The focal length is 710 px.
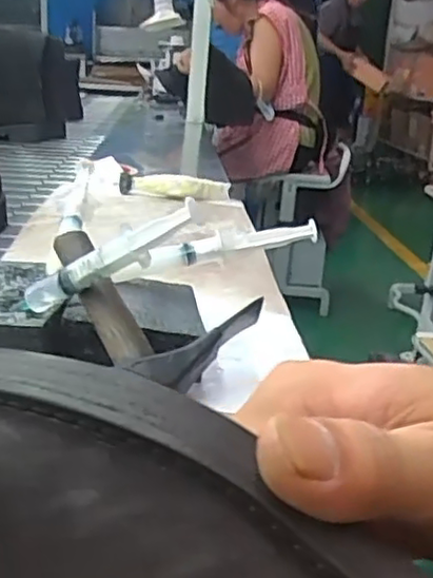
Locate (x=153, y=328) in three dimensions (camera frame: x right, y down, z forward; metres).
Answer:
(-0.038, 0.024, 0.420)

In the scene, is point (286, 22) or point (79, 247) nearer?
point (79, 247)

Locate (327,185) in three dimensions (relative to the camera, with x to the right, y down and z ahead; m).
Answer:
(0.394, -0.372, 2.615)

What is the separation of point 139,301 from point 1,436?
290 millimetres

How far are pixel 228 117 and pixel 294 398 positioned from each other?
222.9cm

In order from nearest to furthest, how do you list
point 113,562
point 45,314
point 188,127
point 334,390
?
point 113,562
point 334,390
point 45,314
point 188,127

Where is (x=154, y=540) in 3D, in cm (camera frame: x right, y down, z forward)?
(-1.3, 5.3, 14.8)

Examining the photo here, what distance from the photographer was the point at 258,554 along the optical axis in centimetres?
15.4

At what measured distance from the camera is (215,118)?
2.310 m

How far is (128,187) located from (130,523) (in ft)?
2.666

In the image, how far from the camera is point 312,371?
0.692 feet

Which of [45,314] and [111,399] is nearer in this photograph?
[111,399]

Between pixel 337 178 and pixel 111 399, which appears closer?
pixel 111 399

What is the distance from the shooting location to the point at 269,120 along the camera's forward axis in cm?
250.1

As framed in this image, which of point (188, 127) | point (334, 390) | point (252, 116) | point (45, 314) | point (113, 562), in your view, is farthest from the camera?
point (252, 116)

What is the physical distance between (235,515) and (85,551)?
3.5 cm

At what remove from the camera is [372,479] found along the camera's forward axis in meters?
0.166

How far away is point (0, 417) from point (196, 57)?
206.3 cm

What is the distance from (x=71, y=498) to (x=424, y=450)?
90 millimetres

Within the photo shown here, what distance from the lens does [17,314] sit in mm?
419

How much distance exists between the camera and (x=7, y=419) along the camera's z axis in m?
0.172

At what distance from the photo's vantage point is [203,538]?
151mm

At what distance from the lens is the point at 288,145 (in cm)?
254.1
